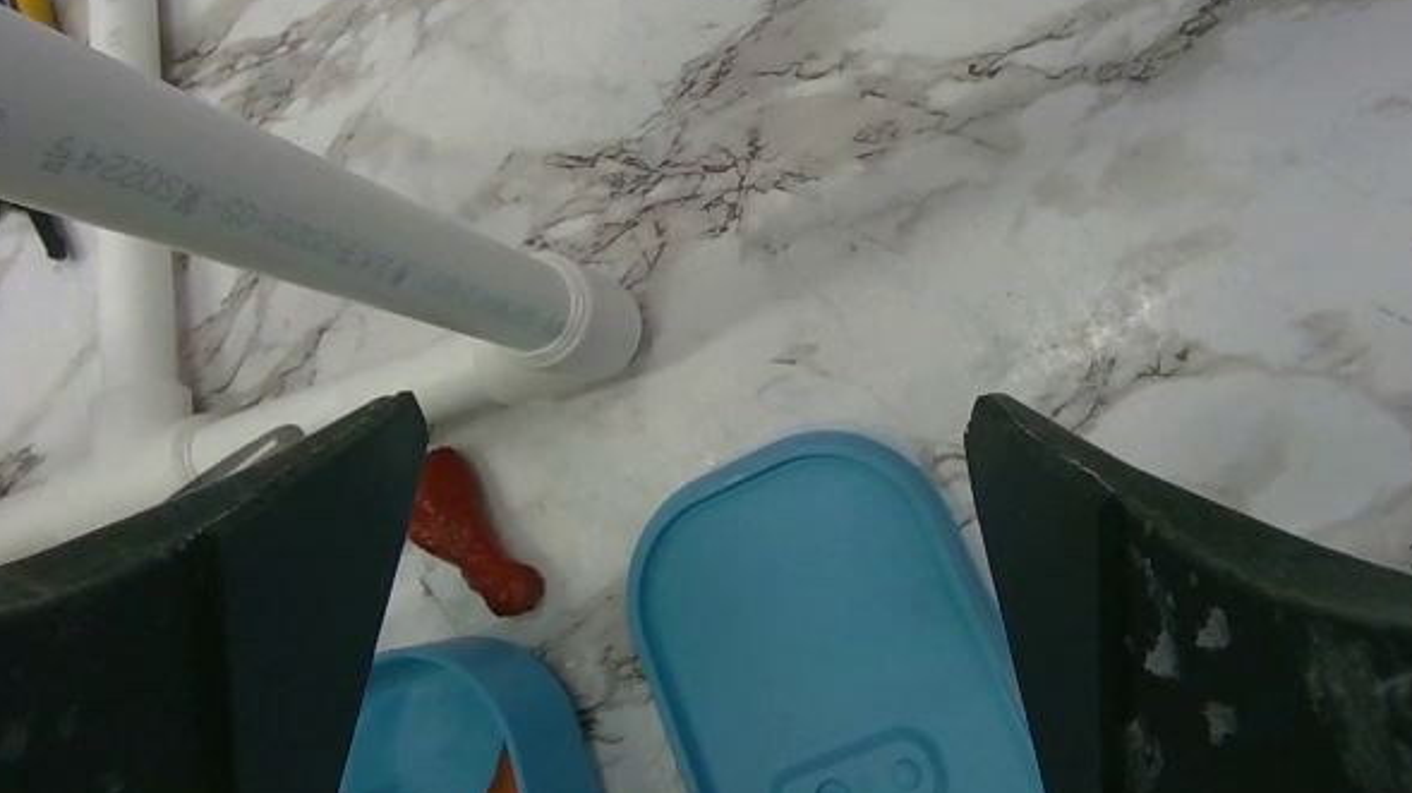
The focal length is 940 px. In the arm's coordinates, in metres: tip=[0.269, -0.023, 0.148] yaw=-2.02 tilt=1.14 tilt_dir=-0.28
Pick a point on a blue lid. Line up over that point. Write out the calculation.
Blue lid: pixel (823, 648)
Spot straight below the gripper: (863, 464)
Error right in the image: about -0.014 m
Error up in the image: about -0.050 m
Image right, in the arm's axes = (cos(yaw), sin(yaw)) = (cos(-2.02), sin(-2.02)) = (-0.434, -0.901)
Image up, in the arm's axes = (-sin(yaw), cos(yaw)) = (0.901, -0.434)
Move = error right * image right + error up * image up = -0.014 * (-0.434, -0.901) + (-0.050) * (0.901, -0.434) = (-0.039, 0.034) m
Target = tip + move = (0.269, -0.023) + (-0.039, 0.034) = (0.230, 0.011) m
Distance to move = sqrt((-0.039)^2 + 0.034^2) = 0.052 m
Lined up already (within 0.02 m)? 0.052 >= 0.02, so no
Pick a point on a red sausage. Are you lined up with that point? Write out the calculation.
Red sausage: pixel (449, 528)
Spot straight below the gripper: (863, 464)
Error right in the image: about -0.130 m
Error up in the image: about -0.016 m
Image right, in the arm's axes = (cos(yaw), sin(yaw)) = (cos(-2.02), sin(-2.02)) = (-0.434, -0.901)
Image up, in the arm's axes = (-sin(yaw), cos(yaw)) = (0.901, -0.434)
Move = error right * image right + error up * image up = -0.130 * (-0.434, -0.901) + (-0.016) * (0.901, -0.434) = (0.042, 0.124) m
Target = tip + move = (0.269, -0.023) + (0.042, 0.124) = (0.311, 0.101) m
Distance to move = sqrt(0.042^2 + 0.124^2) = 0.131 m
Lined up (within 0.02 m)? 0.131 >= 0.02, so no
